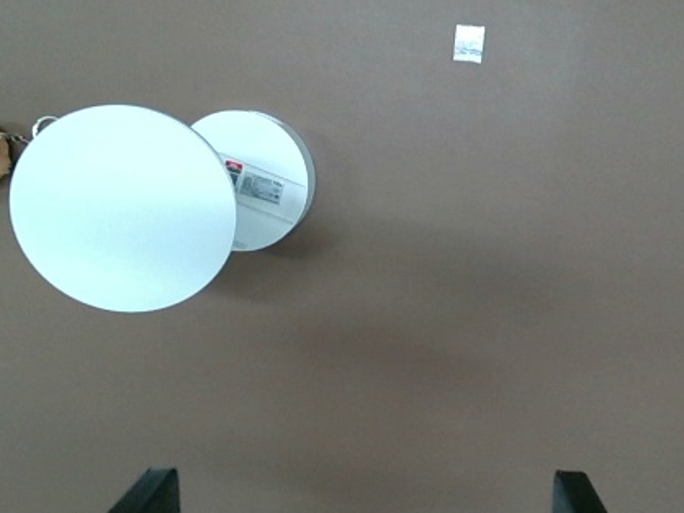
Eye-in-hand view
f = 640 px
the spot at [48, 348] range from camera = 62.3cm
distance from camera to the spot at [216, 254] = 37.0cm
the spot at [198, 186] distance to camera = 35.7cm
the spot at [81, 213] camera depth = 35.8cm
